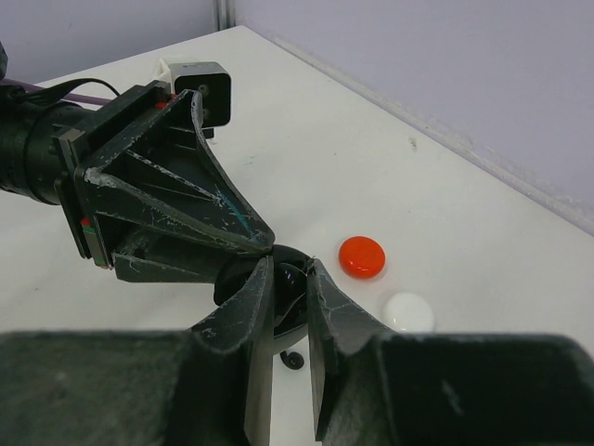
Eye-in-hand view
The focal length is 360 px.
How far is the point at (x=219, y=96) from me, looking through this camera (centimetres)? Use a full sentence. In this image, the depth of the point at (x=219, y=96) is roughly 25.7 cm.
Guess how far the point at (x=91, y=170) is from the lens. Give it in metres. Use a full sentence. The point at (x=91, y=170) has a depth from the camera of 0.146 m.
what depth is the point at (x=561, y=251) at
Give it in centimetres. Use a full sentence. Along the camera's viewing axis, the point at (x=561, y=251) is 43.0 cm out.
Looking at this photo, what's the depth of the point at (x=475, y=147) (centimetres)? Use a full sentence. The depth of the point at (x=475, y=147) is 51.1 cm.
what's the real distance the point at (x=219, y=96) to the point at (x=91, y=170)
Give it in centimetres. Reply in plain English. Straight-line distance, the point at (x=219, y=96) to the point at (x=91, y=170): 13.3 cm.
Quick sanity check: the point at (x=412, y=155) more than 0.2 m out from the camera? yes
